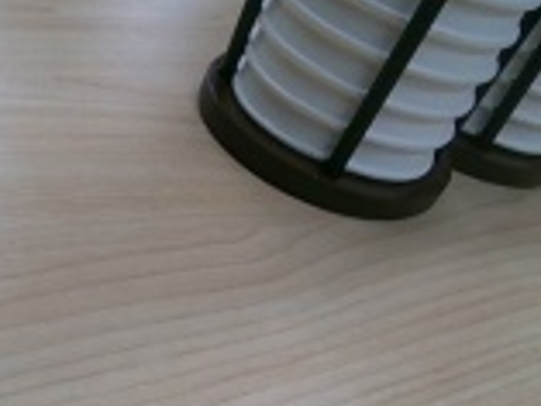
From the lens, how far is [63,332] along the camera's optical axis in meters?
0.19

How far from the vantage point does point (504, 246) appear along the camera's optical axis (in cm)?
31.7

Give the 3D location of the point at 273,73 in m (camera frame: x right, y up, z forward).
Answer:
(0.000, 0.047, 0.282)

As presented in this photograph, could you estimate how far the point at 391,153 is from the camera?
28.5 centimetres

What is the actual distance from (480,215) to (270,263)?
119 millimetres

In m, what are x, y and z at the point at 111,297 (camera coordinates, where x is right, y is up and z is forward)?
(-0.044, -0.026, 0.203)

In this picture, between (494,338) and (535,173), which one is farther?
(535,173)

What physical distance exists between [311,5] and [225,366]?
0.13 metres

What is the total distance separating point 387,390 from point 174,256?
0.07 metres

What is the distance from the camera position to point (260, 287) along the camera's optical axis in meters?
0.23

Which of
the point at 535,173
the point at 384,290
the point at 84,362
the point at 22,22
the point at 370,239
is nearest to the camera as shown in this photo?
the point at 84,362

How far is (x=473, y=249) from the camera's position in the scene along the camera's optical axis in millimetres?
304

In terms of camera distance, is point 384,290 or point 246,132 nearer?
point 384,290

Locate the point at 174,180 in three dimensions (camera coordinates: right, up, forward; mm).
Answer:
(-34, 8, 260)

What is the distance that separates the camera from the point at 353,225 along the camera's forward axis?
0.928 feet

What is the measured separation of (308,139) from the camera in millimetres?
280

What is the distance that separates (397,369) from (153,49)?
0.18 meters

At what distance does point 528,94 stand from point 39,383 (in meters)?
0.25

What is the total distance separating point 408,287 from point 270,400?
0.282 feet

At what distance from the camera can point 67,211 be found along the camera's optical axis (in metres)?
0.23

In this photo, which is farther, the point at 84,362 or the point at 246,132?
the point at 246,132

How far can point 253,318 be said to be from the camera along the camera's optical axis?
22.0 centimetres

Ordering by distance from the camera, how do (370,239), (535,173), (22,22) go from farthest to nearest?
(535,173)
(22,22)
(370,239)
